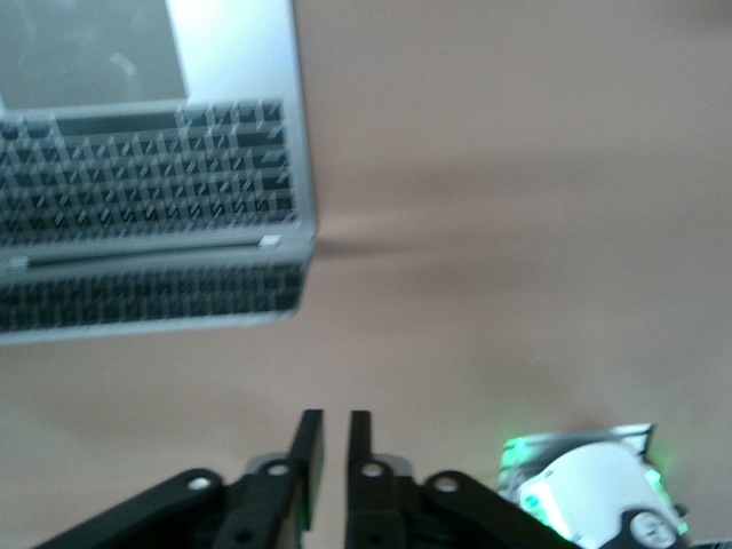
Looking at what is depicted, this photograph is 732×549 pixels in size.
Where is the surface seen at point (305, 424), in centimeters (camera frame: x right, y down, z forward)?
(-2.1, 4.9, 14.6)

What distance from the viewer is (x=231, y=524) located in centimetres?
9.0

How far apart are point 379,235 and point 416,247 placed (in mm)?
39

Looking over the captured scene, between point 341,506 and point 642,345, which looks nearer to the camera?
point 642,345

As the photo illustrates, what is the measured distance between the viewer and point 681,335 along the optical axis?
0.502 m

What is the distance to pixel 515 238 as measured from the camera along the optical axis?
0.426 meters

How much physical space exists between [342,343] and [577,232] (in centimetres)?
25.8

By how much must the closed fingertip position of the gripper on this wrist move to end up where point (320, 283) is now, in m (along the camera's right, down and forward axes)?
(-0.035, -0.053, 0.263)

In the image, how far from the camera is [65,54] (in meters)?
0.317

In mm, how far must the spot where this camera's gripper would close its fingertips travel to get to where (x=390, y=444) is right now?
391

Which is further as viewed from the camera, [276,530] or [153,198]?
[153,198]

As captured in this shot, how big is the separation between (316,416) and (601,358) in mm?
453

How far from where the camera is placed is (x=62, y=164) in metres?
0.349

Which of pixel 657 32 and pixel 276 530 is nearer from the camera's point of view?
pixel 276 530

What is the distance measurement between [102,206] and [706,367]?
67.0 centimetres

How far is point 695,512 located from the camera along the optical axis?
0.654 metres

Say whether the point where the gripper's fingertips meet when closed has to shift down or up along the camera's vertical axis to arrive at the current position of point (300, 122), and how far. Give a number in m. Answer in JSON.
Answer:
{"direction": "up", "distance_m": 0.183}

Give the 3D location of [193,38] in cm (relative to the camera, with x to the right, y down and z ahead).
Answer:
(-12.8, -17.4, 32.0)

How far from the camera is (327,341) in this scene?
45.5 cm

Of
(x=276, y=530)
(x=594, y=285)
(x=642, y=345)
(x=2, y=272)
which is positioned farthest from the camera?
(x=642, y=345)

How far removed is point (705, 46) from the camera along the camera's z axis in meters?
0.366

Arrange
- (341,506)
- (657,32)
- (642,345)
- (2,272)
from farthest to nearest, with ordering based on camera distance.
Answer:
(341,506), (642,345), (2,272), (657,32)

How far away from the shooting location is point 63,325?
354 mm

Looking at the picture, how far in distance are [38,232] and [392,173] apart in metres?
0.306

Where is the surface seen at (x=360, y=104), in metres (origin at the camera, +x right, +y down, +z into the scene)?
(-0.007, -0.140, 0.360)

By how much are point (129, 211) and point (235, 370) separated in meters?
0.187

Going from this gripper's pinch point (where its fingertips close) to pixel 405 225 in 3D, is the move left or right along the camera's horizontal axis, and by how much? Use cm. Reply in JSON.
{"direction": "right", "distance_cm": 4.5}
